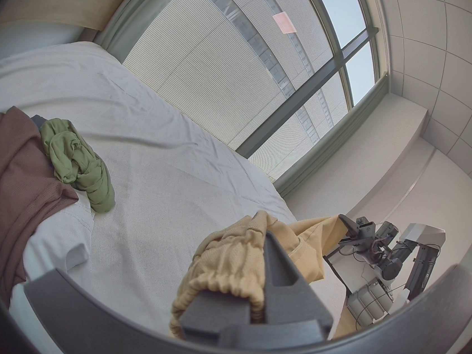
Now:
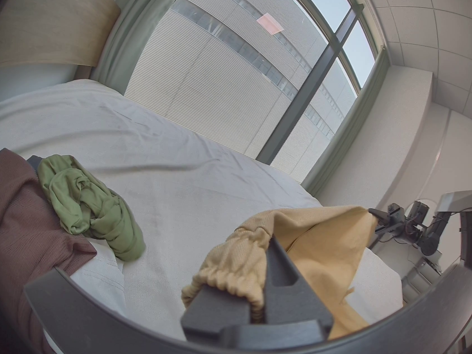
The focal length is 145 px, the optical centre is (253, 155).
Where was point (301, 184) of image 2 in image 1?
[273, 183]
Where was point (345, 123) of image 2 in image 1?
[331, 135]
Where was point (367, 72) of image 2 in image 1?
[364, 92]
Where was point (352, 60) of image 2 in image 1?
[351, 78]
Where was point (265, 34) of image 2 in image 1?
[278, 31]
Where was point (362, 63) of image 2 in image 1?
[361, 83]
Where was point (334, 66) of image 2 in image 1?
[333, 79]
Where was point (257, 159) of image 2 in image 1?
[237, 151]
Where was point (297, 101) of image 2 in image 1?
[289, 103]
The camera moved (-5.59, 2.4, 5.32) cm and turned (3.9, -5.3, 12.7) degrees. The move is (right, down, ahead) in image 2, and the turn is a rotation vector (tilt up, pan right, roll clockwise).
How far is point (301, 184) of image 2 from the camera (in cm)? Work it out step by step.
Same point in image 1: (273, 183)
Lens distortion: small
With the camera's turn undone = (273, 183) rotated by (-3.9, 5.3, -12.7) degrees = (294, 187)
Shift in x = 294 - 301 = -7 px, too small to triangulate
Estimated depth: about 179.4 cm
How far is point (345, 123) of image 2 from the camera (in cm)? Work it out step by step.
Same point in image 1: (331, 135)
Lens distortion: too large to triangulate
Estimated depth: about 165.6 cm
